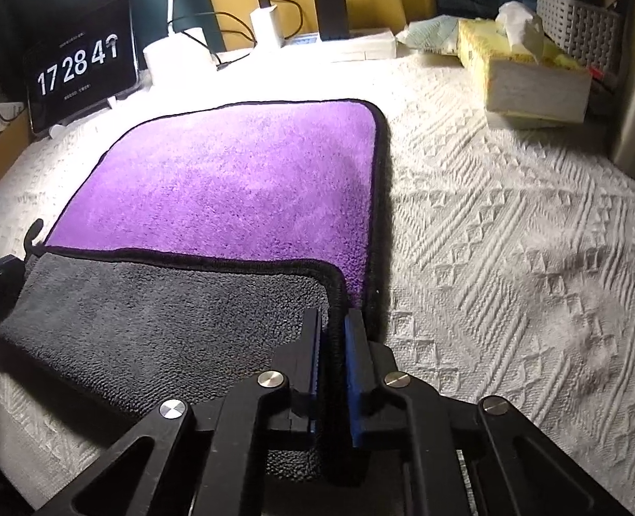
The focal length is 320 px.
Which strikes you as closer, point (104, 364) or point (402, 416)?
point (402, 416)

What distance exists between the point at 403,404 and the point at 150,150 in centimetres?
30.9

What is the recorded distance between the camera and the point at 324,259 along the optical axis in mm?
163

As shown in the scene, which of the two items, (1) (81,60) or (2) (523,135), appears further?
(1) (81,60)

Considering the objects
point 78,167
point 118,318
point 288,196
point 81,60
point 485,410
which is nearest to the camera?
point 485,410

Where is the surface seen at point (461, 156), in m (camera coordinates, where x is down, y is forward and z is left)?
(-0.073, 0.208, -0.105)

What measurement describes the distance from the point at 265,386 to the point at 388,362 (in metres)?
0.037

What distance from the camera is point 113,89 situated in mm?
387

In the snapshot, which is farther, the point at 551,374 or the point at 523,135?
the point at 523,135

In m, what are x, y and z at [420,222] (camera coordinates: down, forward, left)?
(-0.020, 0.178, -0.059)

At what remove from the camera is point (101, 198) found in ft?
0.788

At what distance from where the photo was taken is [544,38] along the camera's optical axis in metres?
0.161

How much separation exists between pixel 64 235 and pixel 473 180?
13.16 inches

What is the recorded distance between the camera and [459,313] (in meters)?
0.141

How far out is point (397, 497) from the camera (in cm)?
9.9

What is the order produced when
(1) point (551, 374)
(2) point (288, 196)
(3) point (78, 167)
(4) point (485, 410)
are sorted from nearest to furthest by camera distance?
(4) point (485, 410), (1) point (551, 374), (2) point (288, 196), (3) point (78, 167)

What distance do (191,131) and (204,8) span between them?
281 millimetres

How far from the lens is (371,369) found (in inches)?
3.33

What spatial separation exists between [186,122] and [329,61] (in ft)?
0.634

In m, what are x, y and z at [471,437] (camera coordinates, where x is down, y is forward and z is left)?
(0.045, 0.062, -0.037)

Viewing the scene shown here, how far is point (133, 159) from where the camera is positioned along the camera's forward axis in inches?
10.58

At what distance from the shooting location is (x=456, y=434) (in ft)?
0.211

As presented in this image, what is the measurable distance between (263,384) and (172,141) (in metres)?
0.274
